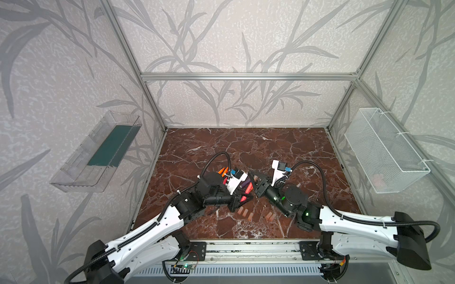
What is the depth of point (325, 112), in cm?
119.7
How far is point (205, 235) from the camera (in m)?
0.797
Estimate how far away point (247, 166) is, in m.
1.036
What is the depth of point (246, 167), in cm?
102.9
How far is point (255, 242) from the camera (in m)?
0.786
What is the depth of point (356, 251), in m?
0.574
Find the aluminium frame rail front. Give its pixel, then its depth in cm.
(218, 251), 76.6 cm
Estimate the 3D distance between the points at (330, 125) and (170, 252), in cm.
121.0
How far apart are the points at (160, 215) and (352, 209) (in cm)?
88.4
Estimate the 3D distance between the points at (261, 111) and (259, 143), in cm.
22.1
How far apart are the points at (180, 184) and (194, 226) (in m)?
0.241
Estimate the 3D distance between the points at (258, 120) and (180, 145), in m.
0.554
